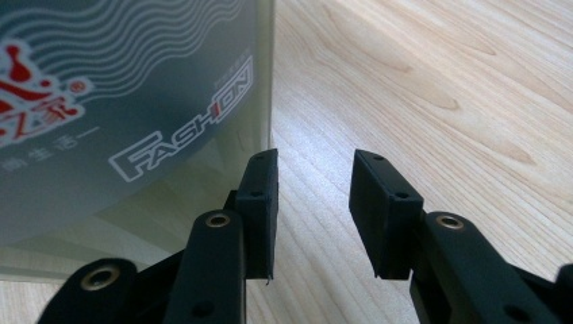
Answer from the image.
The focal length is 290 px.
Operator: I want to know how far the point at (x=185, y=146) is from the camera. Report lengths in cm.
Robot: 7.7 cm
Operator: Answer this for the image: the point at (x=364, y=219) closer to the camera than the point at (x=108, y=108)? Reply YES or NO.
Robot: NO
Operator: Looking at this photo, would you say the point at (x=431, y=122) is nearer to the camera than the point at (x=266, y=242)? Reply YES or NO.
Robot: NO
Operator: Is the point at (x=480, y=89) nearer the camera than the point at (x=445, y=22), or is it the reverse?
Robot: the point at (x=480, y=89)
Operator: how far the point at (x=185, y=146) from the point at (x=364, y=219)
Report lengths in cm.
Robot: 5.8 cm
Operator: Q: distance between the point at (x=431, y=122) and the point at (x=445, y=22) (cm)?
Robot: 10.6 cm
Operator: Could you work out the distance between the point at (x=266, y=242) and the point at (x=108, y=108) (cm)?
Robot: 4.6 cm
